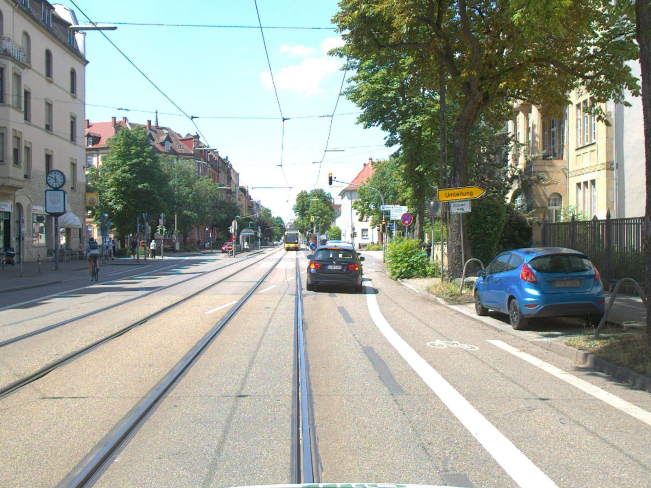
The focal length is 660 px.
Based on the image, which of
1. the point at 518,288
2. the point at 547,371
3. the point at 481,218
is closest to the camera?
the point at 547,371

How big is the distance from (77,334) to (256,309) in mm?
4732

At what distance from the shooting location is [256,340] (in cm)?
1022

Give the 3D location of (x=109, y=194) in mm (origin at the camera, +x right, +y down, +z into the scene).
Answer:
(-23604, -5096, 71426)

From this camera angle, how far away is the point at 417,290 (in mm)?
22135

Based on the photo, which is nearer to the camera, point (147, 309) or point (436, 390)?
point (436, 390)

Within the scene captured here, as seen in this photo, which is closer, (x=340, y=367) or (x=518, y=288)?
(x=340, y=367)

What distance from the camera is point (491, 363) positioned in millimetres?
8719

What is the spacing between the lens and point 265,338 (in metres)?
10.4

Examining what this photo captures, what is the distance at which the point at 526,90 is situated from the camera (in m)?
20.4

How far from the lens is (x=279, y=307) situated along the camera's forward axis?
1533 cm

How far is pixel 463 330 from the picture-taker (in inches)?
485

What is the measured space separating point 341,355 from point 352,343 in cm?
106

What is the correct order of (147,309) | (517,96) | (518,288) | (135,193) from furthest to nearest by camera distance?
(135,193) → (517,96) → (147,309) → (518,288)

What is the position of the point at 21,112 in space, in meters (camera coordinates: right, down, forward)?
(-17.58, -7.24, 37.77)

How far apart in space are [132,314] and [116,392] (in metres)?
7.56

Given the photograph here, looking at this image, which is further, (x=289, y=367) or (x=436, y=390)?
(x=289, y=367)

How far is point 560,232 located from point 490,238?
8.16m

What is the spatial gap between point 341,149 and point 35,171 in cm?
2321

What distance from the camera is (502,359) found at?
914 cm

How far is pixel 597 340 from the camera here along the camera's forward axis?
9.57 m

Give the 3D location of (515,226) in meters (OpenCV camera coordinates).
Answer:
(10.63, -0.94, 36.78)

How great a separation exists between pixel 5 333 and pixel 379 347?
21.2 ft
